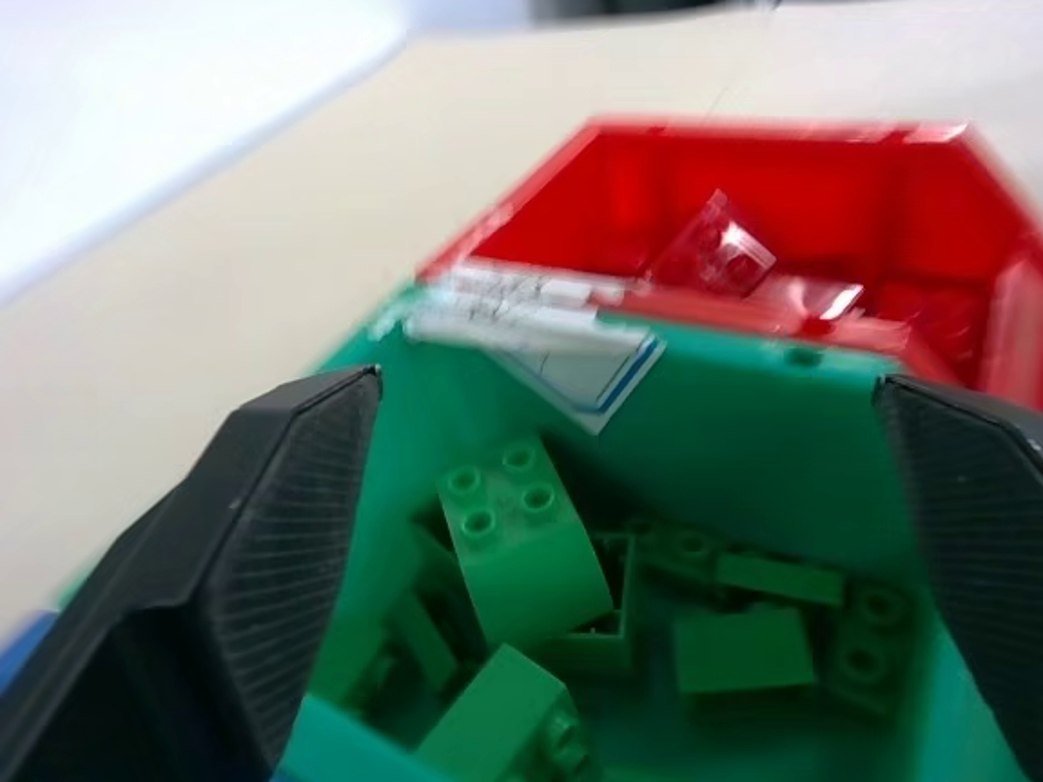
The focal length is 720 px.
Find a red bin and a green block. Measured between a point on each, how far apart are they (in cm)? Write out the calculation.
Red bin: at (904, 213), depth ≈ 25.2 cm
Green block: at (534, 576), depth ≈ 18.7 cm
Difference across the image ≈ 16.7 cm
Depth difference = 25.2 - 18.7 = 6.5 cm
Straight-line distance = sqrt(difference across the image^2 + depth difference^2) = sqrt(16.7^2 + 6.5^2) = 17.9 cm
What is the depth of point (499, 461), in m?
0.210
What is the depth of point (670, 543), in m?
0.207
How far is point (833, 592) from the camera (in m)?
0.185
